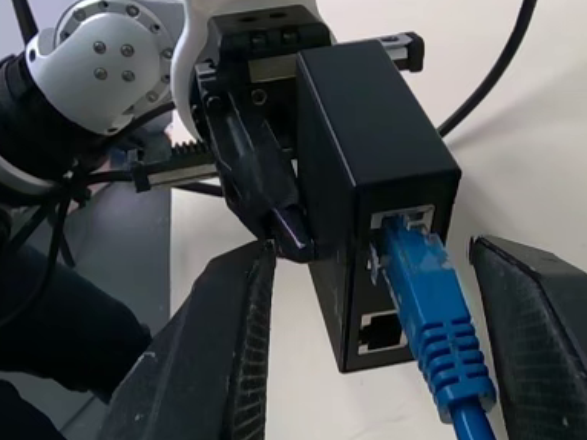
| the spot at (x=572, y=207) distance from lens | 9.3 in |
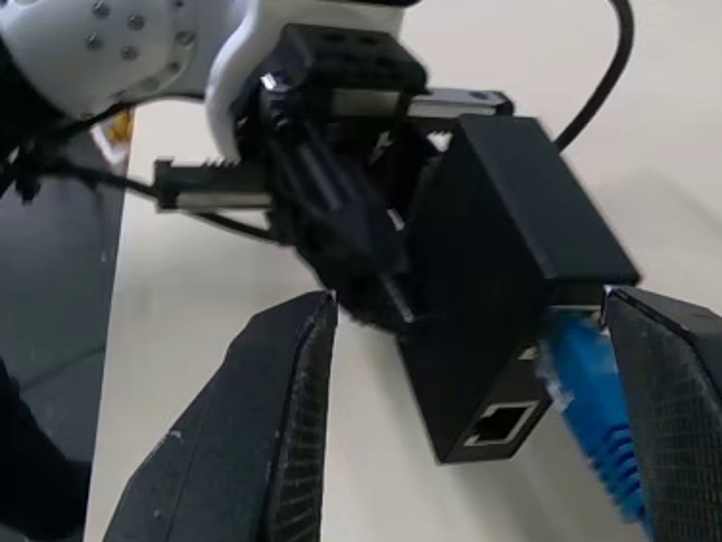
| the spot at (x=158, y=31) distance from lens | 10.2 in |
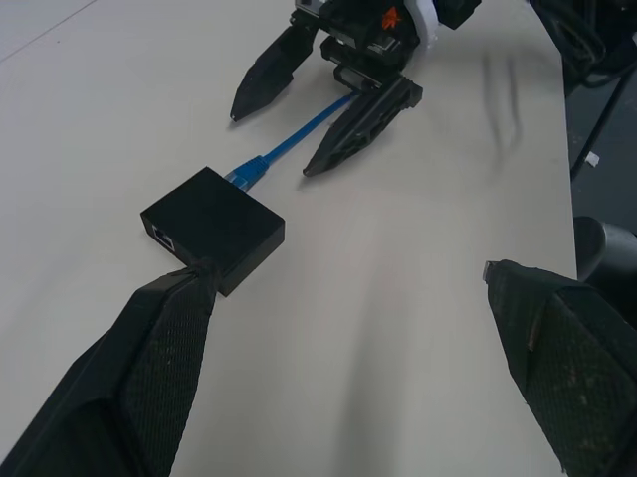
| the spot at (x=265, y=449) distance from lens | 5.7 in |
